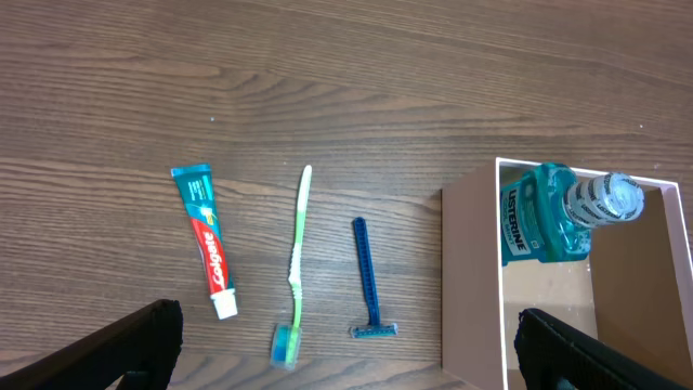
Q1. Going left to right through the image, is the toothpaste the first of the Listerine bottle at (554, 206) and the toothpaste you would count?
(A) no
(B) yes
A1. (B) yes

Q2. Which side of the Listerine bottle at (554, 206), right or left, should a spoon go if it must sit between the Listerine bottle at (554, 206) and the toothpaste in the picture?
(A) left
(B) right
A2. (A) left

